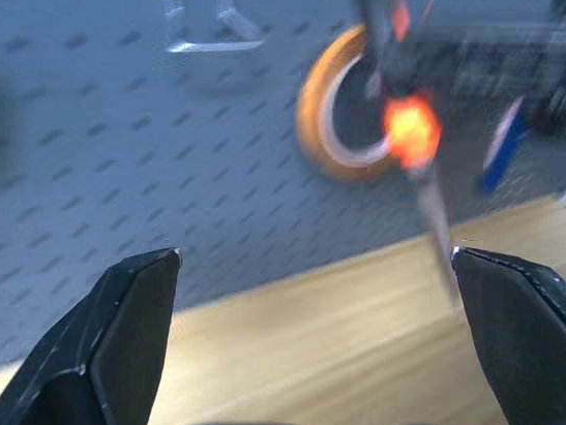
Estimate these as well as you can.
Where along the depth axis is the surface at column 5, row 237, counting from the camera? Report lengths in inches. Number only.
9.8
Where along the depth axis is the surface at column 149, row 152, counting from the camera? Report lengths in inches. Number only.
9.8
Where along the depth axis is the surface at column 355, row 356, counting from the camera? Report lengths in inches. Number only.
14.3
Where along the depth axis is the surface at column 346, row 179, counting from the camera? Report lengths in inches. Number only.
13.5
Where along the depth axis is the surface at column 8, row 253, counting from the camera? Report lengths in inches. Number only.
10.1
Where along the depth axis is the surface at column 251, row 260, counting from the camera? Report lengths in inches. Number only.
14.3
